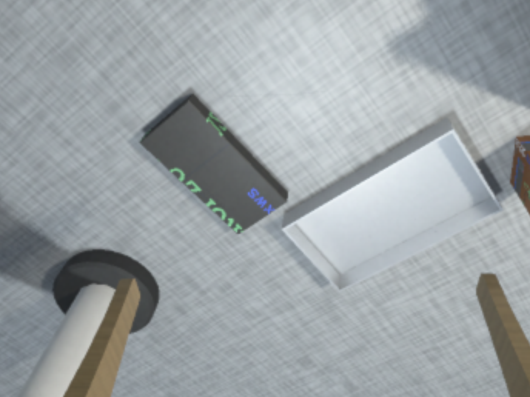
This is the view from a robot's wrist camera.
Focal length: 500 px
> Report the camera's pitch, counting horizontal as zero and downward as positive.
57°
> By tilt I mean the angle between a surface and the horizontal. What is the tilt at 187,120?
0°
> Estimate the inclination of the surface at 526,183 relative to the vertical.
0°
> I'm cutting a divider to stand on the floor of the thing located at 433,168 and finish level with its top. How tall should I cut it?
2 cm
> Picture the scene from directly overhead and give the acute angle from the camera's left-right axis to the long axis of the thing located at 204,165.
48°
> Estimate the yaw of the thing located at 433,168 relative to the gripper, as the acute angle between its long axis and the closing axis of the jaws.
36°
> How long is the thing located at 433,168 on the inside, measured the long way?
14 cm
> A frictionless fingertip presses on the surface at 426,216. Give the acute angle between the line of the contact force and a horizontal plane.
90°
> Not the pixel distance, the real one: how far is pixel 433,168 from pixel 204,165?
17 cm
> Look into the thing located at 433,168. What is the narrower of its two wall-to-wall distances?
8 cm
